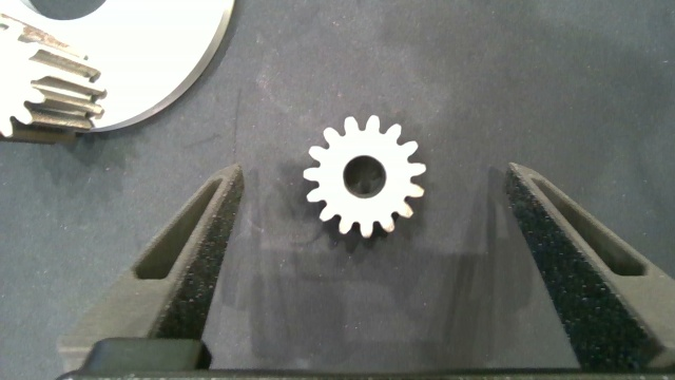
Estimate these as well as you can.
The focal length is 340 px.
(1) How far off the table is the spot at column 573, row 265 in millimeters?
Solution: Approximately 56mm
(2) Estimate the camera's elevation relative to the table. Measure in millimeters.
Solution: Approximately 144mm
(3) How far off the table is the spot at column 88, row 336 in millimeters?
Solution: Approximately 86mm
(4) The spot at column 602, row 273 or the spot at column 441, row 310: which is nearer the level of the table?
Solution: The spot at column 441, row 310
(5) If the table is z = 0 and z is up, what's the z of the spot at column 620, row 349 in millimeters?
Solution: Approximately 72mm
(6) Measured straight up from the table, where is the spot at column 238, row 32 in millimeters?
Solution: Approximately 0mm
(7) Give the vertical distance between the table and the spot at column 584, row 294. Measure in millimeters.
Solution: Approximately 61mm
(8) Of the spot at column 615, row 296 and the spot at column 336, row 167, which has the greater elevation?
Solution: The spot at column 615, row 296
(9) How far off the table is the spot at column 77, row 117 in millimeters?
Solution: Approximately 16mm
